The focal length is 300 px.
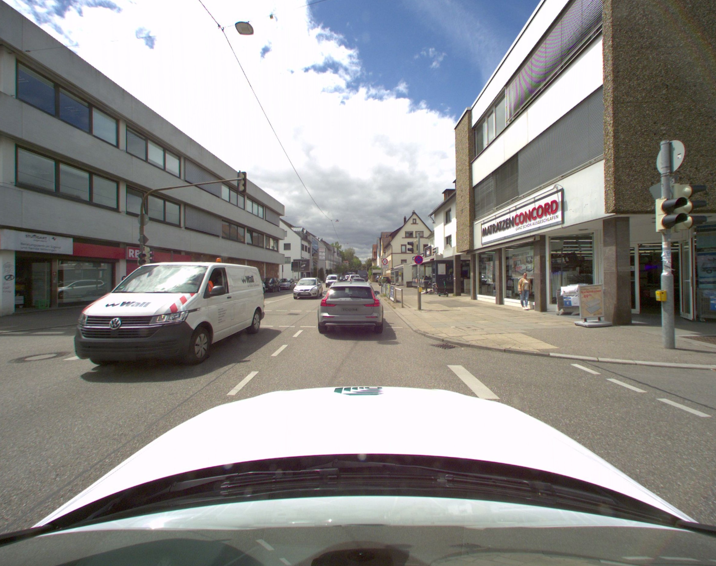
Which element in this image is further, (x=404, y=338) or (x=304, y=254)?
(x=304, y=254)

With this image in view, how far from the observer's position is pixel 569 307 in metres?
10.7

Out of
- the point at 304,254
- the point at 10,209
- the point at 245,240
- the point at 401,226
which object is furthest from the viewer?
the point at 304,254

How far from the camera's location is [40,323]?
34.5 feet

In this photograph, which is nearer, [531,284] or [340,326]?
[340,326]

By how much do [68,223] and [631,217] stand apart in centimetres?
2196

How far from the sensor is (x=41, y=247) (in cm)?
1270

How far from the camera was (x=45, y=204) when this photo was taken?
1270cm

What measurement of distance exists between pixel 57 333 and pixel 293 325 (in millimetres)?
7000

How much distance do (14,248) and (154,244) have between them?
23.7 ft

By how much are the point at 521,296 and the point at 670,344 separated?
6.62 meters

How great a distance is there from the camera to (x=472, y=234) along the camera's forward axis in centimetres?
1672

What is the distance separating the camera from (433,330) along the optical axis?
27.7ft

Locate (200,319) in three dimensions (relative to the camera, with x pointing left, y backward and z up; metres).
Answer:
(2.90, -5.42, -0.66)

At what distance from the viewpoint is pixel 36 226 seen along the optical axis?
1236 cm

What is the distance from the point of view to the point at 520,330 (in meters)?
7.67

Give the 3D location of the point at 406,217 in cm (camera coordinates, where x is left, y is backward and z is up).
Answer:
(-1054, -6413, 1414)

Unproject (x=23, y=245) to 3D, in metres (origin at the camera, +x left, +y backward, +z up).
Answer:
(13.96, -12.10, 1.56)

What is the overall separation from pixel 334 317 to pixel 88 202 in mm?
16410

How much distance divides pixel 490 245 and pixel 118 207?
20.9 m

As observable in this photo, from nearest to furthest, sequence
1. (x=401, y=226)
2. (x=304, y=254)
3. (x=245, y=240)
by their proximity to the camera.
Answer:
1. (x=245, y=240)
2. (x=401, y=226)
3. (x=304, y=254)

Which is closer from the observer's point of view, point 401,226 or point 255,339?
point 255,339

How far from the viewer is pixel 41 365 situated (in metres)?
5.34
